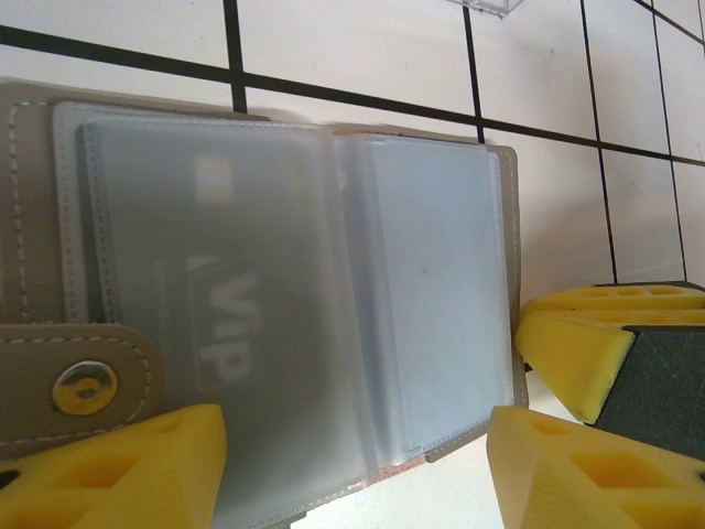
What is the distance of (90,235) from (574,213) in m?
0.20

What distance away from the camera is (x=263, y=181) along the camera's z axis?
0.352 feet

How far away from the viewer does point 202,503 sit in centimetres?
8.1

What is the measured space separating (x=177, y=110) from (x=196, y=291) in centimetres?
4.5

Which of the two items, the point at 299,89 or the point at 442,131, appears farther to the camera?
the point at 442,131

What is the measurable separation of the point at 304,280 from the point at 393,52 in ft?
0.29

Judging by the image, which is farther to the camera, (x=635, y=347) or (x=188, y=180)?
(x=635, y=347)

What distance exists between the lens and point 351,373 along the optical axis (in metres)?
0.12

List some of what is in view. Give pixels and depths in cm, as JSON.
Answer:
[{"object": "card holder", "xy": [275, 276], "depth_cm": 10.6}, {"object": "credit card", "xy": [209, 298], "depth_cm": 9.7}]

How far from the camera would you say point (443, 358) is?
137 mm

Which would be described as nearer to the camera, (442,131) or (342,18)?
(342,18)

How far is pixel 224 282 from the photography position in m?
0.10

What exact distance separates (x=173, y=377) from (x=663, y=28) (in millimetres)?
376

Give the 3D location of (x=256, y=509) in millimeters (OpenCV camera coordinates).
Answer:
(-22, 55, 99)

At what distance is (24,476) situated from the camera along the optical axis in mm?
63

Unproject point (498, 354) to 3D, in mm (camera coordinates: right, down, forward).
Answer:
(52, 31, 153)

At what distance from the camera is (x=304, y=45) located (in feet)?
0.42

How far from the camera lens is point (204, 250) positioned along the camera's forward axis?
0.319 feet
